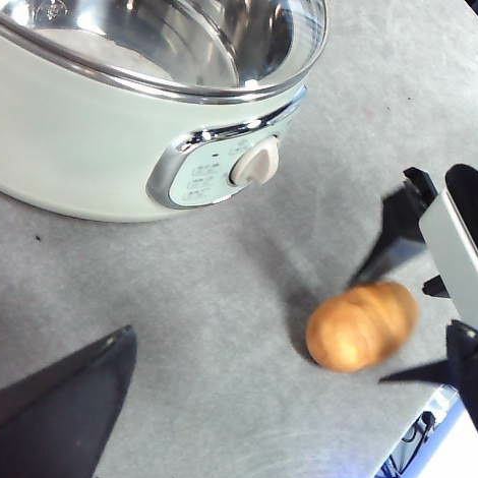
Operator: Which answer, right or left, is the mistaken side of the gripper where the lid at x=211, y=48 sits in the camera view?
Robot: Right
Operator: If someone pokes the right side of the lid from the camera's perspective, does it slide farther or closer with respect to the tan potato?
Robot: Farther
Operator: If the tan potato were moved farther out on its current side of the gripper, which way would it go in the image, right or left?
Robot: Right
